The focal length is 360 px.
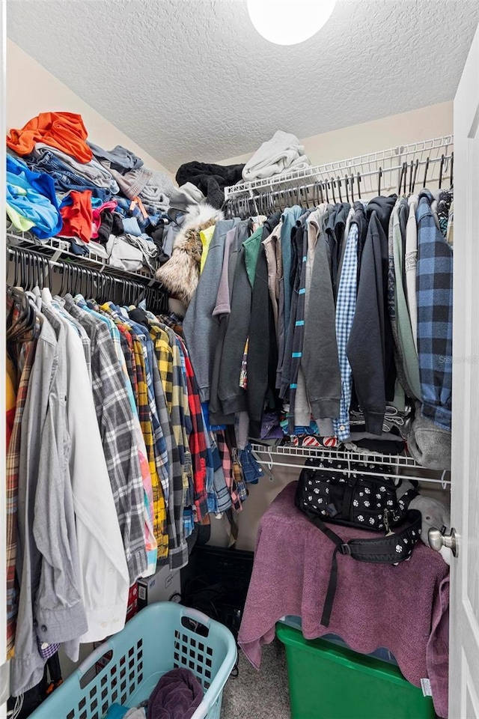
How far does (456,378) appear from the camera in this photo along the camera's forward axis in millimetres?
848

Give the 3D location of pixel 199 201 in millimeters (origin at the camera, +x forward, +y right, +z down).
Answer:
(1686, -190, -750)

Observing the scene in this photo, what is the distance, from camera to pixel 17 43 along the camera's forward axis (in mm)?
1298

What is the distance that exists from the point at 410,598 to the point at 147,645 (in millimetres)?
1082

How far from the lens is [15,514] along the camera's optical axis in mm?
778

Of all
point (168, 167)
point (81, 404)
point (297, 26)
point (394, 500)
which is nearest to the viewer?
point (81, 404)

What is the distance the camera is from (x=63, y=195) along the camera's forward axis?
1113mm

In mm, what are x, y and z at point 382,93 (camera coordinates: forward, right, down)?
(1598, 640, -1192)

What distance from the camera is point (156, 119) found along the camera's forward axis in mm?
1704

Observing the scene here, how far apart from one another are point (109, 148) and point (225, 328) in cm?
119

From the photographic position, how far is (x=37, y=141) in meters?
1.09

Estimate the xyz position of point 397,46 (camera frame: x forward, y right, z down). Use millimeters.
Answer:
(1340, 593, -1177)

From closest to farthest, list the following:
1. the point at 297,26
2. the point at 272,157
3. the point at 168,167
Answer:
1. the point at 297,26
2. the point at 272,157
3. the point at 168,167

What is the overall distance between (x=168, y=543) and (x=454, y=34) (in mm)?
2026

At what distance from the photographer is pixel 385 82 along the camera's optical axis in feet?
4.99

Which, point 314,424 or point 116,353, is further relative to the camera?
point 314,424

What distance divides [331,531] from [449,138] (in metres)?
1.44

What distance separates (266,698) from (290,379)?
52.6 inches

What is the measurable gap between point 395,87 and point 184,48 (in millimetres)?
919

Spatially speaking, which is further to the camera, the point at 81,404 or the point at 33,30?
the point at 33,30

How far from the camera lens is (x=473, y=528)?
71 centimetres

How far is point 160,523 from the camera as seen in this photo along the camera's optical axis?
43.2 inches

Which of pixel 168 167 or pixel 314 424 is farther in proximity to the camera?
pixel 168 167
